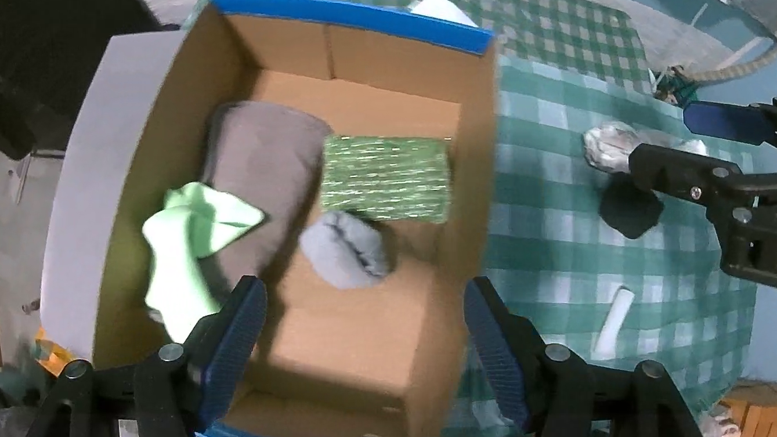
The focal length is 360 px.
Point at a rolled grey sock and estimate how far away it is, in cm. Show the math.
Pixel: (345, 249)
Opposite edges: (318, 219), (377, 283)
Apparent size = sqrt((377 - 318)^2 + (283 - 219)^2) = 87 px
Actual size: about 6.6 cm
Depth = focal length * actual size / apparent size = 360 * 6.6 / 87 = 27.3 cm
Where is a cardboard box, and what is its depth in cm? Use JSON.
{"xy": [476, 168], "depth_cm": 22.9}
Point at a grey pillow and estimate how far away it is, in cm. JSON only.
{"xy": [267, 168], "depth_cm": 27.7}
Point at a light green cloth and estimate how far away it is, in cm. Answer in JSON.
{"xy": [191, 226], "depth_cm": 22.6}
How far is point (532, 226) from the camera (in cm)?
30.4
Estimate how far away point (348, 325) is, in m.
0.281
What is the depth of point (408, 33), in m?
0.245
